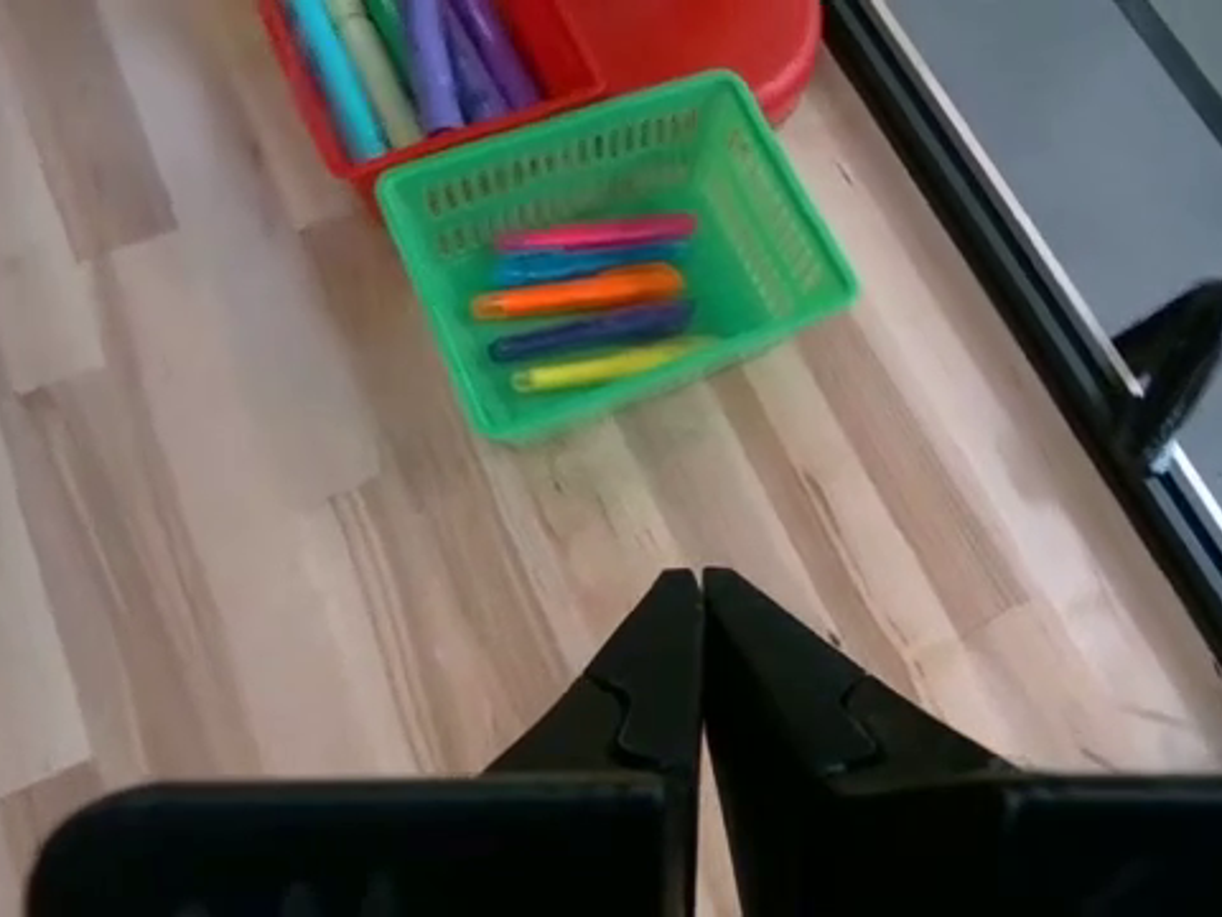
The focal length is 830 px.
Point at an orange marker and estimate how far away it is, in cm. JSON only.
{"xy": [642, 281], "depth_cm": 34.9}
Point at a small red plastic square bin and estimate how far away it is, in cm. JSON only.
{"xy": [568, 80], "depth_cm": 34.5}
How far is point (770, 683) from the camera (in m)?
0.072
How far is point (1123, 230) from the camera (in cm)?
146.0
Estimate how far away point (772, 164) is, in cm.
32.5
